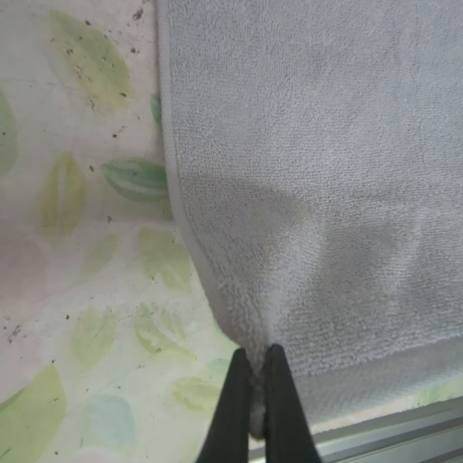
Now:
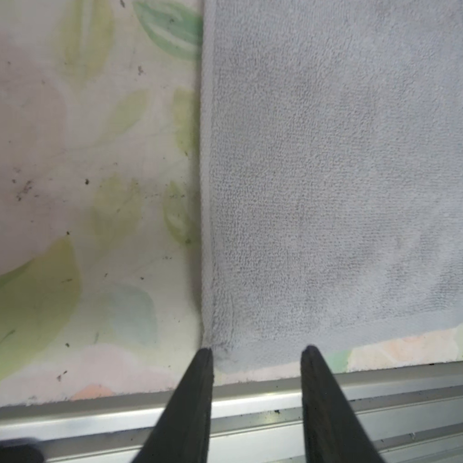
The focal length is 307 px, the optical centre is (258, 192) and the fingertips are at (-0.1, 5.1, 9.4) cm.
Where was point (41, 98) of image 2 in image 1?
[25, 256]
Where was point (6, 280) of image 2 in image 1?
[1, 408]
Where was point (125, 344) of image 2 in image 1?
[106, 443]
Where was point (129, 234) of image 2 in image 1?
[106, 353]
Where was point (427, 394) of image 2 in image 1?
[389, 441]
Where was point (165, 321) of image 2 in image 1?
[141, 419]
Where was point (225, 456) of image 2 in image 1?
out of view
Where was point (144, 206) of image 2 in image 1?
[118, 327]
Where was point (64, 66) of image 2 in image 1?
[44, 228]
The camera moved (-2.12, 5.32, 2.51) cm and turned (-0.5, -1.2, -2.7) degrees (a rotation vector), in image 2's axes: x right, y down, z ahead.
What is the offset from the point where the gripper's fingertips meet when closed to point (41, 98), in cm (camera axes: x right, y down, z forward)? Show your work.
In image 1: (25, 256)
Lens distortion: small, but non-square pixels can throw off triangulation
Depth by eye ~ 11.3 cm
Right of the camera ~ -8.0 cm
Down from the camera ~ -3.2 cm
Offset = (right, down, depth) - fingertips = (-8.0, -3.2, 11.3) - (-0.1, 5.1, 9.4) = (-7.9, -8.3, 1.9) cm
If I closed now, would that point be between the fingertips? no
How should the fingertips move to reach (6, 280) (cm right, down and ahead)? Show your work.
In image 1: (1, 408)
Lens distortion: small, but non-square pixels can throw off triangulation
Depth by eye ~ 11.6 cm
Right of the camera ~ -9.5 cm
Down from the camera ~ 3.1 cm
Offset = (right, down, depth) - fingertips = (-9.5, 3.1, 11.6) - (-0.1, 5.1, 9.4) = (-9.4, -2.0, 2.2) cm
If I closed now, would that point be between the fingertips? no
